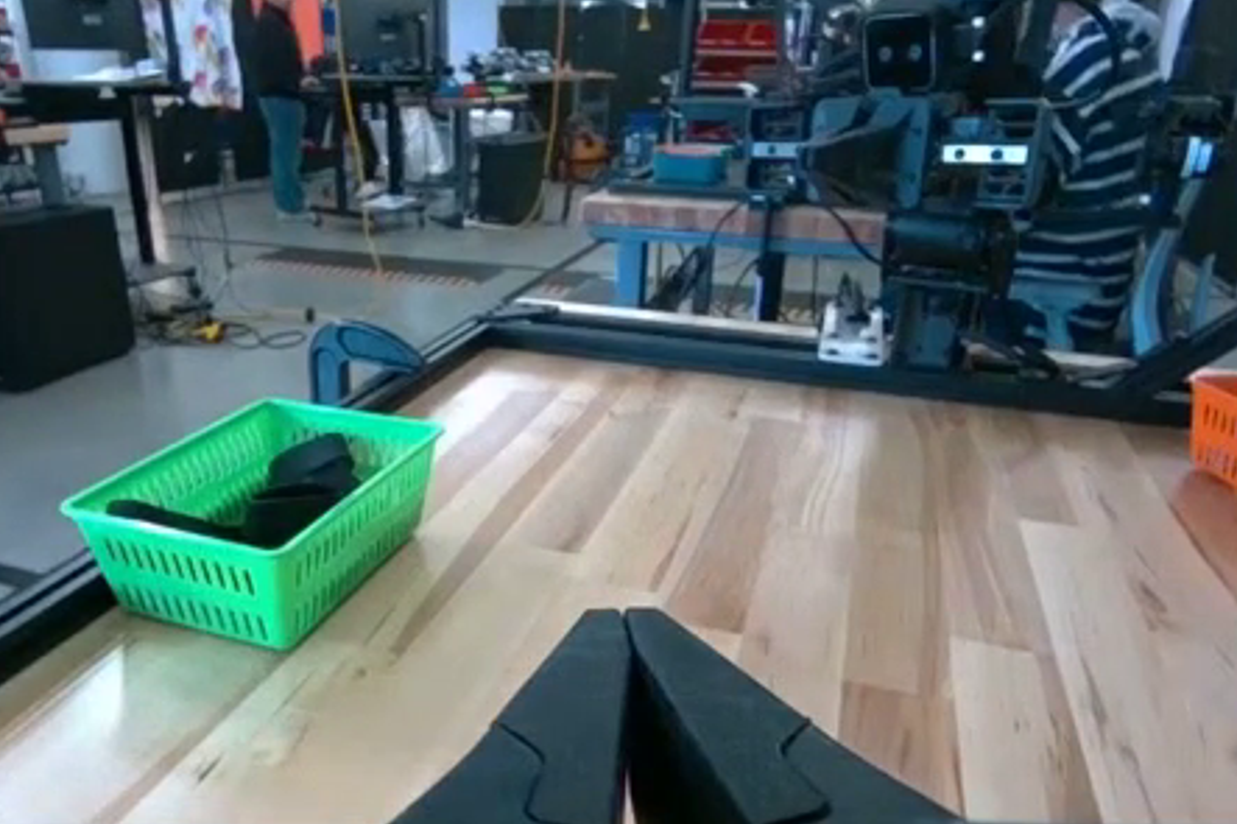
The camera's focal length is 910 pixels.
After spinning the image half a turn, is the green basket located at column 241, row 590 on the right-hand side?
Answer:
yes
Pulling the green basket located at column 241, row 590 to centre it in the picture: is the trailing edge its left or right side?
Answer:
left
